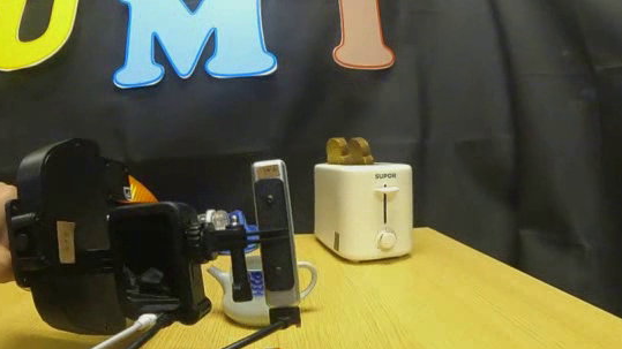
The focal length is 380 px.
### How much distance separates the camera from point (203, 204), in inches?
28.9 inches

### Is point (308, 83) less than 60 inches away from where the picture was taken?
Yes

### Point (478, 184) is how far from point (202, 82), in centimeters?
63.5 centimeters

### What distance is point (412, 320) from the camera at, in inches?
13.5 inches

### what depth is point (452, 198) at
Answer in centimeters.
78.8 centimeters

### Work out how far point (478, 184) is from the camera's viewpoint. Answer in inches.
29.7 inches

